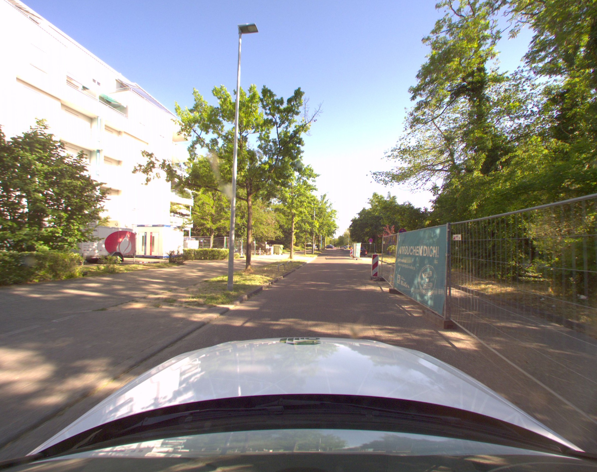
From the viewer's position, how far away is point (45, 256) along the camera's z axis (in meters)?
7.64

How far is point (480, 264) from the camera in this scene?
37.1ft

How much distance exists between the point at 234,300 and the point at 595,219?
353 inches

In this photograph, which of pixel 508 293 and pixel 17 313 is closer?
pixel 17 313

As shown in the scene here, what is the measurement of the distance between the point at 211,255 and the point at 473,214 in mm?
17549

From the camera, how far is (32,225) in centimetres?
860

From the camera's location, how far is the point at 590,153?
5867mm

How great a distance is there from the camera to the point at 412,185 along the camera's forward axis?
1631 cm

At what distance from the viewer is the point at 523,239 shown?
33.8ft

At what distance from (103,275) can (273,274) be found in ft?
22.5

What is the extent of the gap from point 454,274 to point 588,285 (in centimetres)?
557

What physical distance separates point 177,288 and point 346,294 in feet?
18.0

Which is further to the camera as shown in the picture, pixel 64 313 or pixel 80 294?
pixel 80 294

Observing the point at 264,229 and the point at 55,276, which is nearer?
the point at 55,276

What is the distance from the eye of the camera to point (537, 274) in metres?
7.65

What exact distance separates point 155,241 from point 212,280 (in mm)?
14764

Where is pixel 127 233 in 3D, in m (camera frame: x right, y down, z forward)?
(-10.32, -0.11, 14.83)

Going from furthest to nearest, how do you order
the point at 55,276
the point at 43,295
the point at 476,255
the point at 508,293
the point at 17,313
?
the point at 476,255
the point at 55,276
the point at 508,293
the point at 43,295
the point at 17,313

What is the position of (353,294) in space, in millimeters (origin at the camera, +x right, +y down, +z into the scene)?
(1732, 1821, 7762)

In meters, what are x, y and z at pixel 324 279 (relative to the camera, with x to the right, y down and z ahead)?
(1.20, 2.00, 11.34)

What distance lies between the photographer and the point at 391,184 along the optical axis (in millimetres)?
14685

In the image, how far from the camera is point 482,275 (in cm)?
1050

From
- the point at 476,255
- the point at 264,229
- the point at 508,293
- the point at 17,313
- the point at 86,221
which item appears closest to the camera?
the point at 17,313
